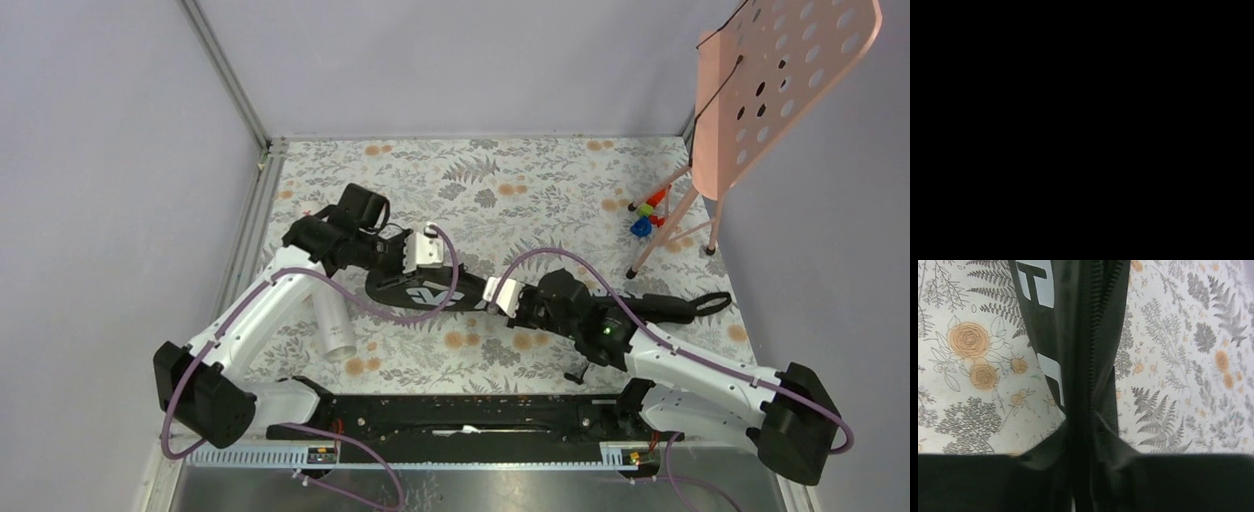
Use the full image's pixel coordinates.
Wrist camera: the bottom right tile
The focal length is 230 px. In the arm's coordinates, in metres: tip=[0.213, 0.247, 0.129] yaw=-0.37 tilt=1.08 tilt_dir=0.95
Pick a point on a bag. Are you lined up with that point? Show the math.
Bag: at (1091, 323)
Where the gripper would land if lowered vertically: (1037, 418)
Error right in the image: about -0.024 m, after correcting for the viewing angle (in raw pixels, the point is right of the landing spot)
Error up in the image: about 0.035 m
Image right, in the arm's axes = (cos(yaw), sin(yaw)) = (cos(-0.37), sin(-0.37)) = (0.932, -0.362)
Image up, in the arm's axes = (-sin(yaw), cos(yaw)) = (0.362, 0.932)
Move = error right * image right + error up * image up = -0.024 * (0.932, -0.362) + 0.035 * (0.362, 0.932) = (-0.010, 0.041) m
Goal = tip + move = (0.213, 0.247) + (-0.010, 0.041) = (0.203, 0.288) m
Distance to move = sqrt((-0.010)^2 + 0.041^2) = 0.042 m
Lined up (within 0.02 m)? 0.042 >= 0.02, so no
